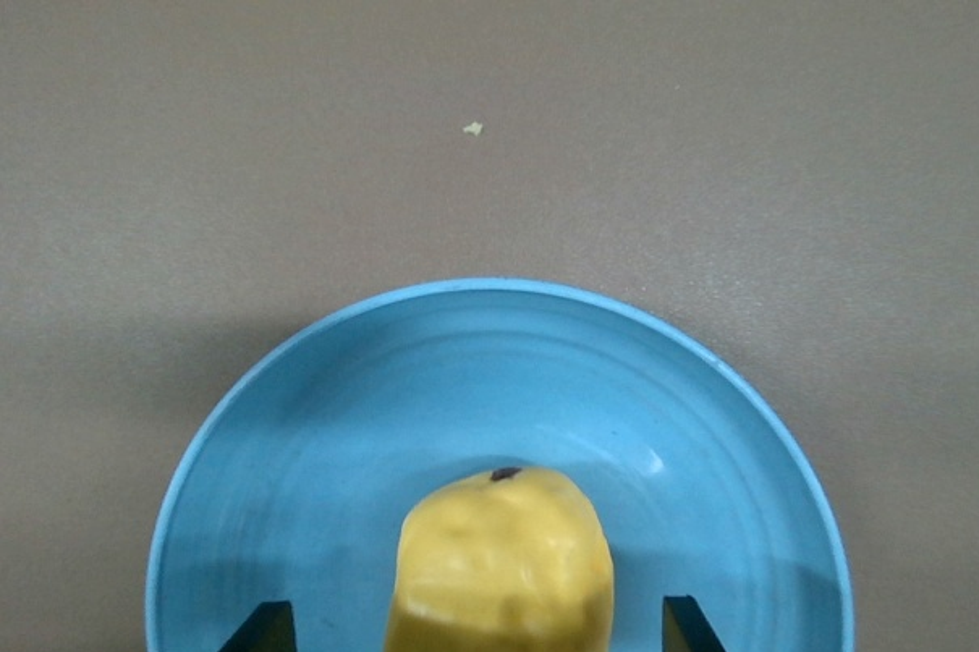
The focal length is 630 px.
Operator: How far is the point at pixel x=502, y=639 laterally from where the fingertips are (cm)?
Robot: Right 0.6 centimetres.
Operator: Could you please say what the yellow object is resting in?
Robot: The yellow object is resting in a blue dish.
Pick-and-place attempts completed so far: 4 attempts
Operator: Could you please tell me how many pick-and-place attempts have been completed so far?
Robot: So far, 4 attempts have been completed.
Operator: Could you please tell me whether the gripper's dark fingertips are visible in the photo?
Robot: Yes, they are.
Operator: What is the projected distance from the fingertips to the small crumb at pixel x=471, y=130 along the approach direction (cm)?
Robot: Approximately 3.6 centimetres.
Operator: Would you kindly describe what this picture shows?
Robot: A yellow, rounded object with a dark spot at its top sits in a round blue dish on a grey-brown surface, with two dark gripper tips at the bottom edge and a small pale speck beyond the dish.
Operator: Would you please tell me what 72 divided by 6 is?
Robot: It is 12.
